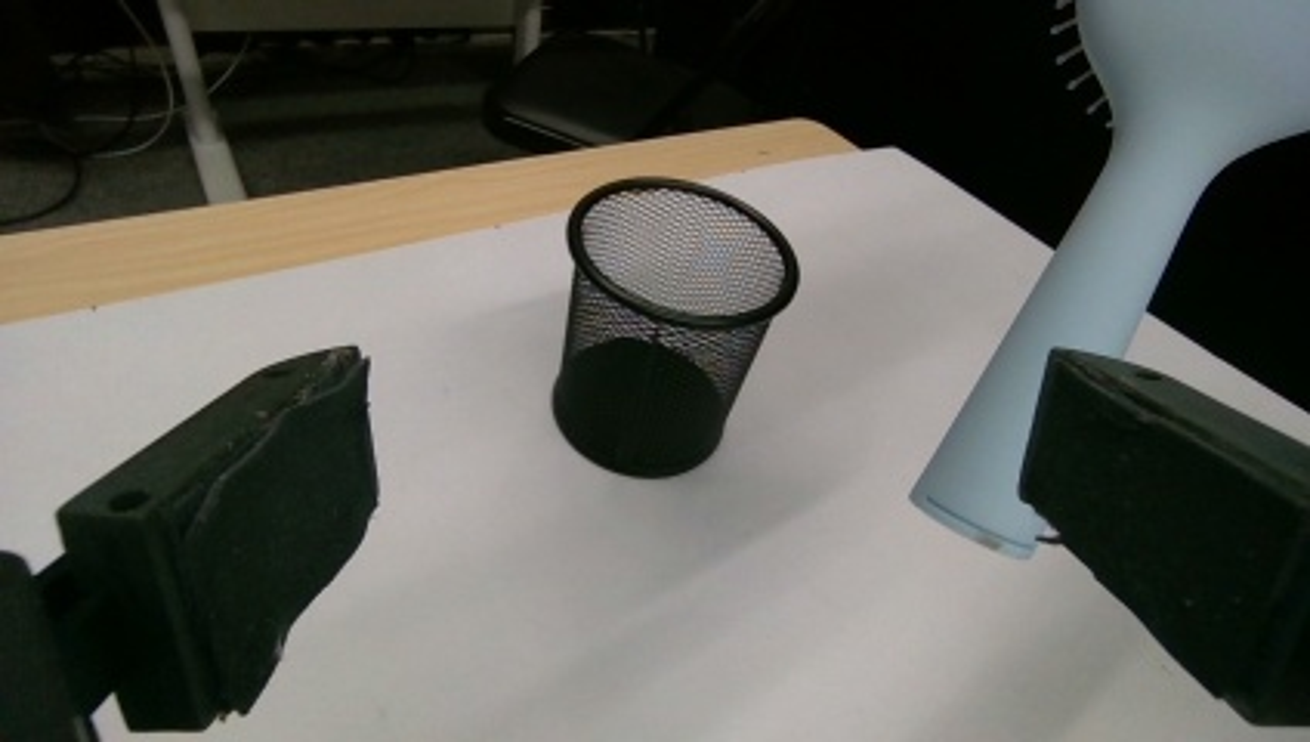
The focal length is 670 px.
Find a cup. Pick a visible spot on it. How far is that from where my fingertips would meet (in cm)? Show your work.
Where the fingertips would meet: at (714, 383), depth ≈ 11.2 cm
Cup: at (675, 326), depth ≈ 23.0 cm
Forward = object depth − fingertip depth = 23.0 − 11.2 = 11.8 cm
Right of the fingertips ≈ -0.3 cm
Down from the fingertips ≈ -1.8 cm
Distance = √(forward² + right² + down²) = √(11.8² + (-0.3)² + (-1.8)²) = 11.9 cm
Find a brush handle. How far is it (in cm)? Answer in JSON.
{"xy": [1067, 310], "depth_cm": 15.2}
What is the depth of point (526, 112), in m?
0.991
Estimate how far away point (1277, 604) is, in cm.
6.1
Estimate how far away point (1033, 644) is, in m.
0.279
